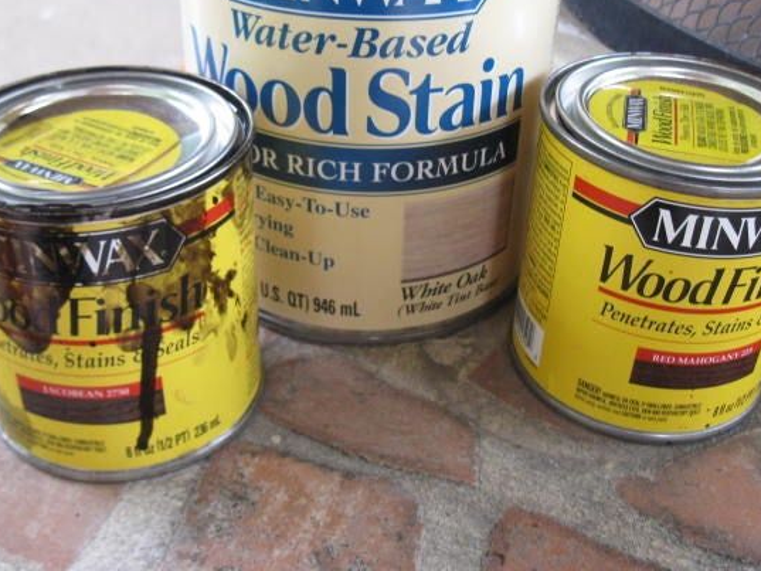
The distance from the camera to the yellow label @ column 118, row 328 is 0.358 meters.
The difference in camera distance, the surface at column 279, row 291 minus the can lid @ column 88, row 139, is 0.057 meters.
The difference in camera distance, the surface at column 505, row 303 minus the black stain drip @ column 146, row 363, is 0.094 meters.
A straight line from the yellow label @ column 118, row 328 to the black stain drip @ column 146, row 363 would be 0.014 meters long.
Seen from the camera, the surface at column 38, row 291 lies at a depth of 0.351 meters.
